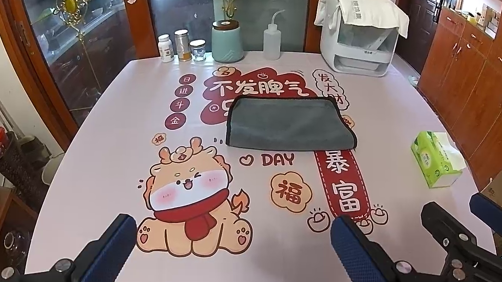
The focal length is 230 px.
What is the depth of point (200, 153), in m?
0.504
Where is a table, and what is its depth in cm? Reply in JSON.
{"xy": [203, 276], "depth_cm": 33.2}
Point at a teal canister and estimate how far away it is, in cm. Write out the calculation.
Location: (227, 43)
Edge pixels: (211, 43), (241, 39)
Apparent size = √((241 − 211)² + (43 − 39)²) = 30 px
True size ≈ 10.0 cm
Depth = focal length × true size / apparent size = 230 × 10.0 / 30 = 76.7 cm
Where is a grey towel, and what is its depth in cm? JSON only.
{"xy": [289, 124], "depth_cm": 53.4}
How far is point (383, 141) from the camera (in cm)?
50.2
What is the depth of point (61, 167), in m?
0.496
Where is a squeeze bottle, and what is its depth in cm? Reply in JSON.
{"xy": [271, 41], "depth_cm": 73.4}
